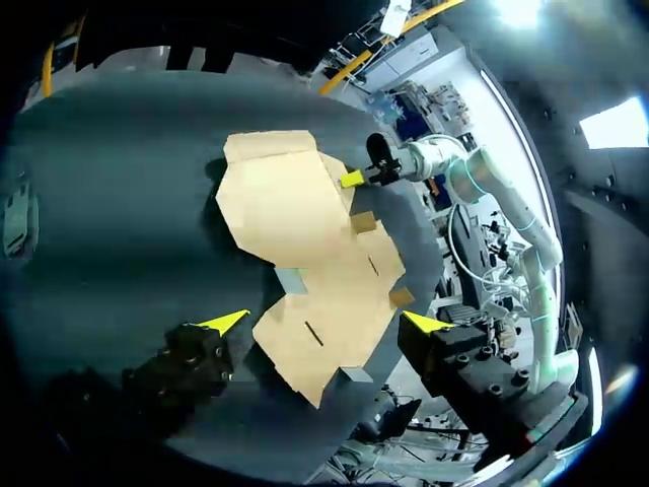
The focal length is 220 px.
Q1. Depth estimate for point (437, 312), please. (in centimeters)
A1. 166.4

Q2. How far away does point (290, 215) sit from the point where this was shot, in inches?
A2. 12.0

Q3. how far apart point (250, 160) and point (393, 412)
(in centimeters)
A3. 132.0

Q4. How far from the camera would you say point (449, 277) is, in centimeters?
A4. 216.8

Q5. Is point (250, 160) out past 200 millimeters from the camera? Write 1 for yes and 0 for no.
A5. 1

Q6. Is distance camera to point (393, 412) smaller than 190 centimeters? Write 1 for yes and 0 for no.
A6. 1

